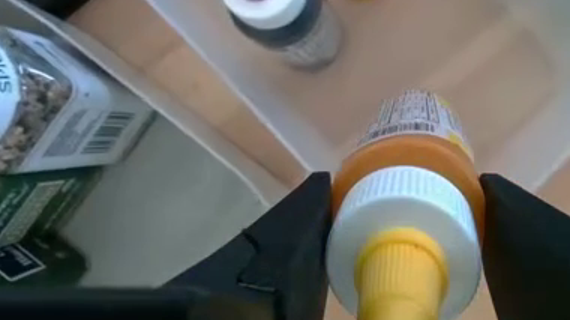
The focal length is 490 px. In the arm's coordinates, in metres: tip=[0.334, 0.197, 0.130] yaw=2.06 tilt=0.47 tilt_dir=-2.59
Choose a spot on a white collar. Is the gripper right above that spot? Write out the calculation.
White collar: at (353, 223)
Going straight down, the gripper lands at: (403, 194)
Offset right in the picture ≈ -0.009 m
Offset up in the picture ≈ -0.003 m
Picture right, in the arm's axes = (cos(yaw), sin(yaw)) = (cos(2.06), sin(2.06)) = (-0.470, 0.883)
Picture up, in the arm's axes = (-sin(yaw), cos(yaw)) = (-0.883, -0.470)
Move = offset right × picture right + offset up × picture up = -0.009 × (-0.470, 0.883) + (-0.003) × (-0.883, -0.470) = (0.007, -0.007) m
Target = tip + move = (0.334, 0.197) + (0.007, -0.007) = (0.341, 0.190) m
Length of the move = √(0.007² + (-0.007)²) = 0.010 m
Lined up (within 0.02 m)? 0.010 < 0.02, so yes
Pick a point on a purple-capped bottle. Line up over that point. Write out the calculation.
Purple-capped bottle: at (272, 2)
Going straight down, the gripper lands at: (403, 194)
Offset right in the picture ≈ -0.039 m
Offset up in the picture ≈ 0.059 m
Picture right, in the arm's axes = (cos(yaw), sin(yaw)) = (cos(2.06), sin(2.06)) = (-0.470, 0.883)
Picture up, in the arm's axes = (-sin(yaw), cos(yaw)) = (-0.883, -0.470)
Move = offset right × picture right + offset up × picture up = -0.039 × (-0.470, 0.883) + 0.059 × (-0.883, -0.470) = (-0.034, -0.062) m
Target = tip + move = (0.334, 0.197) + (-0.034, -0.062) = (0.300, 0.135) m
Length of the move = √((-0.034)² + (-0.062)²) = 0.071 m
Already lined up (within 0.02 m)? 0.071 ≥ 0.02, so no
